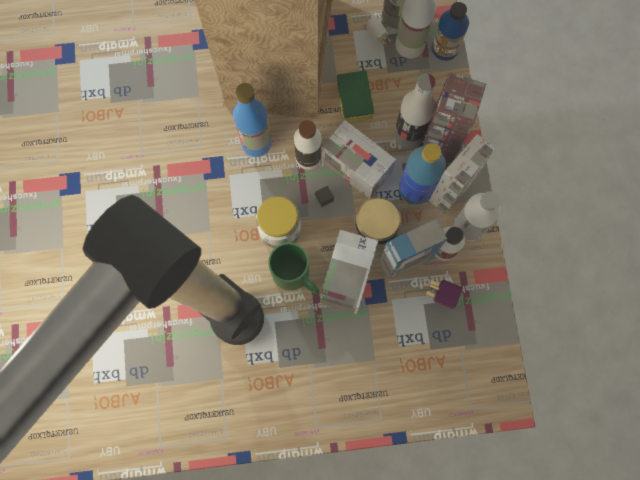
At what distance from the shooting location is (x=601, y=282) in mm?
2065

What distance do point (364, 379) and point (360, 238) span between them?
256mm

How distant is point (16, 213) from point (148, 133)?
0.293m

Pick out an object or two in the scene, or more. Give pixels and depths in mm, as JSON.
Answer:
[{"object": "cube", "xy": [324, 196], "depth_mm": 1344}, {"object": "box", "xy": [454, 114], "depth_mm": 1197}]

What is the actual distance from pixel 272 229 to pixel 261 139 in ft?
0.589

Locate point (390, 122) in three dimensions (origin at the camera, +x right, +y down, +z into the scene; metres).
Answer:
(0.139, -0.232, 1.408)

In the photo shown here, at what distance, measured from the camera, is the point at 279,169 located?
138.4 centimetres

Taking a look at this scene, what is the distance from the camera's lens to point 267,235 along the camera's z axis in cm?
126.6

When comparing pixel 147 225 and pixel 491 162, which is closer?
pixel 147 225

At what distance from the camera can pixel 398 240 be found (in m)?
1.184

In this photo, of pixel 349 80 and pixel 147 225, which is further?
pixel 349 80

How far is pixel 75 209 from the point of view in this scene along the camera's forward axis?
4.473 ft

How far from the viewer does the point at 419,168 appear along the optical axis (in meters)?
1.219

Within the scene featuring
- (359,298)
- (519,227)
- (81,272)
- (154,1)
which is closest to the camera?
(359,298)

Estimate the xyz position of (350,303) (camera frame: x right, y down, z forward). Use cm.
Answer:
(5.3, 11.1, 124.5)

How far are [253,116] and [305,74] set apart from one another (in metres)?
0.115

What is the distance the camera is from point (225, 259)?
1.342 metres

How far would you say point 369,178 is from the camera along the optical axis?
129.6cm
